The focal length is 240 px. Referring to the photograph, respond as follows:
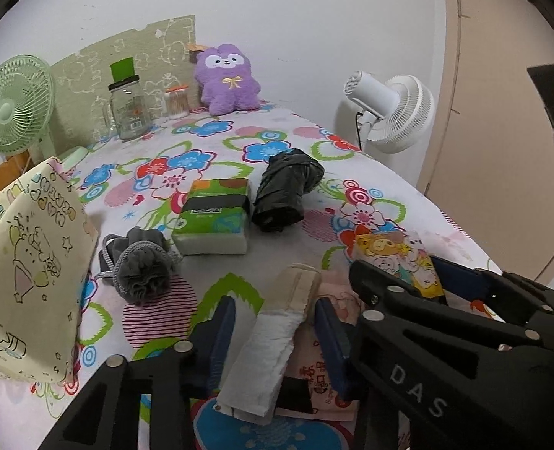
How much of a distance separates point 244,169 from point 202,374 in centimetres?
23.6

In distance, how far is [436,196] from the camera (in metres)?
1.050

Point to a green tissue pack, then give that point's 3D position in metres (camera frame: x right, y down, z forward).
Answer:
[213,218], at (-0.046, -0.005, 0.165)

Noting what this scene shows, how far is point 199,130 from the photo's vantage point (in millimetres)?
403

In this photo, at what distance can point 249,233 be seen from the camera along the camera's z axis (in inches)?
7.29

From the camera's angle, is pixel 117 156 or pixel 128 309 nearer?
pixel 128 309

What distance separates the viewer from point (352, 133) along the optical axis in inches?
33.24

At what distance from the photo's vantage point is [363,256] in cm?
14.1

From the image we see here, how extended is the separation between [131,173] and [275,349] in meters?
0.313

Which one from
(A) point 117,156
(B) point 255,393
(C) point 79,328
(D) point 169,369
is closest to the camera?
(D) point 169,369

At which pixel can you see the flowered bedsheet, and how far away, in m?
[232, 273], 0.161 m

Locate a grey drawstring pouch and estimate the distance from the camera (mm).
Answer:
(140, 269), 123 mm

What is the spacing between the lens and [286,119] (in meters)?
0.424

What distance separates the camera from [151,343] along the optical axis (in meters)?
0.118

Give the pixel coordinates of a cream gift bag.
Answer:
(21, 273)

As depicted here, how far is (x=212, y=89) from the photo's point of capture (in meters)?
0.453

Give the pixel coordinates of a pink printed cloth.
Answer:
(327, 387)

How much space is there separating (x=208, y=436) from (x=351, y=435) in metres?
0.072

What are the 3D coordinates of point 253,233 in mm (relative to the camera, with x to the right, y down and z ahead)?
(-19, 6, 189)

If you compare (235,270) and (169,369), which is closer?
(169,369)

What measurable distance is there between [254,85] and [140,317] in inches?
20.83

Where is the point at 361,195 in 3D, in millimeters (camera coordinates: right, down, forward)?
(85, -31, 228)

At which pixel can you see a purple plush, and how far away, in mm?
[228, 77], 449 mm
